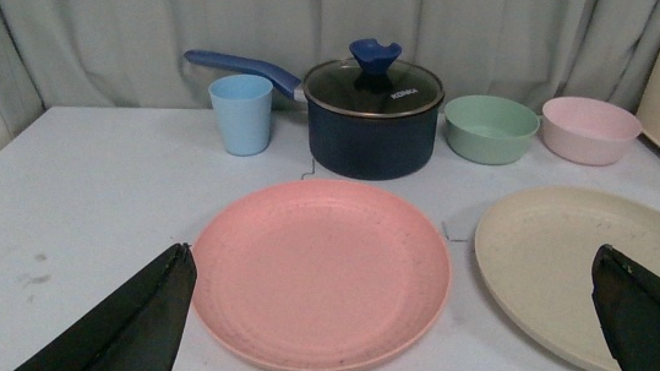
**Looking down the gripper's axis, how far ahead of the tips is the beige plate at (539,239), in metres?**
0.290 m

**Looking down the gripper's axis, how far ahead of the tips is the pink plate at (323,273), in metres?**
0.248 m

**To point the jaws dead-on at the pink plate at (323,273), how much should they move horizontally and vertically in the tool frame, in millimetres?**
22 mm to the left and 252 mm down

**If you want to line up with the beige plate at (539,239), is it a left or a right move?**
right

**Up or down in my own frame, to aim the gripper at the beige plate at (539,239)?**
down

